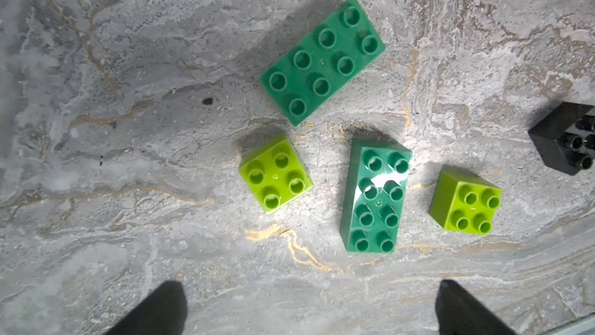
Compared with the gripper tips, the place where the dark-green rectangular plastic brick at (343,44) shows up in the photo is higher.
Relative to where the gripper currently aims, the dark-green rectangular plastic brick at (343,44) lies 16 millimetres to the right and 64 millimetres up.
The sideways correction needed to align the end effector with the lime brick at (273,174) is 21 millimetres to the left.
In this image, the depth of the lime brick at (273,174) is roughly 154 millimetres.
